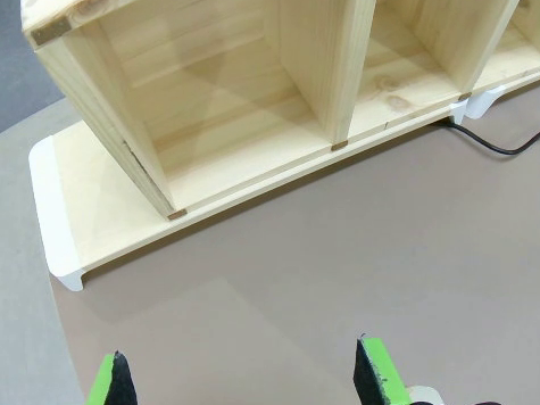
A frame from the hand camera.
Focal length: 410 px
> What depth does the camera see the surface at <438, 365> at in centimetres?
41.1 cm
> Would you say the surface at <526, 188> is behind the surface at <96, 114>, depth-wise, from the camera's view?
Yes
> How much more depth does the surface at <14, 167> have than the surface at <240, 93> in centimetres?
94.7 cm
> Estimate depth: the surface at <68, 203>. [centimetres]
45.3 cm
> From this vantage point, how far off is the surface at <174, 288> in centimetres?
46.1 cm
> Quick check: how far is the surface at <438, 365> from the surface at <14, 167> in centimetres?
160.6 cm
